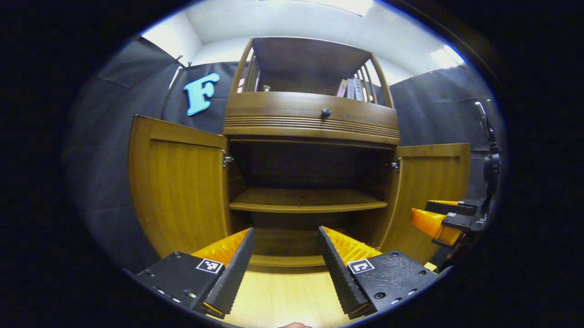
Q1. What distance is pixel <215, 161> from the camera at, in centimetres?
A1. Looks like 31.2 centimetres.

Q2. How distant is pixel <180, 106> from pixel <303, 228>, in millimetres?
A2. I get 1073 millimetres.

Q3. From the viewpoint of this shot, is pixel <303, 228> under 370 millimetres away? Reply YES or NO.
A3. NO

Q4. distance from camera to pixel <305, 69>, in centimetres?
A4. Pixel <305, 69> sits about 59.0 centimetres away.

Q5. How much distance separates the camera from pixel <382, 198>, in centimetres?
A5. Somewhere near 40.1 centimetres.

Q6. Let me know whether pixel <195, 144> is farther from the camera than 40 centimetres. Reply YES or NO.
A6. NO

